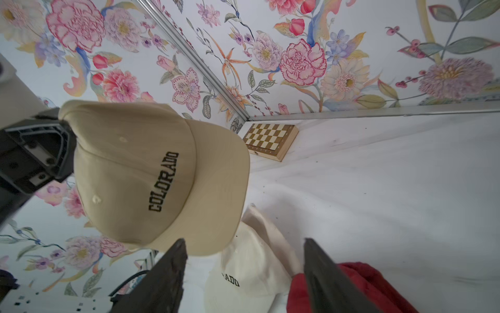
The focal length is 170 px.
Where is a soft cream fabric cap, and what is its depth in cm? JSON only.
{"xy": [162, 168], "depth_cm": 18.8}
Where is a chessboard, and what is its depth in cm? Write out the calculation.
Pixel: (268, 139)
Edge pixels: (264, 157), (274, 123)
Span in pixels = √((274 − 264)² + (157 − 123)²) = 35 px
True span ≈ 13.0 cm
Depth = focal length × true span / span in pixels = 170 × 13.0 / 35 = 63.1 cm
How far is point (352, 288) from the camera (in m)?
0.06
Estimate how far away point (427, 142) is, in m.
0.32
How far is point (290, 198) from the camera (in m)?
0.45
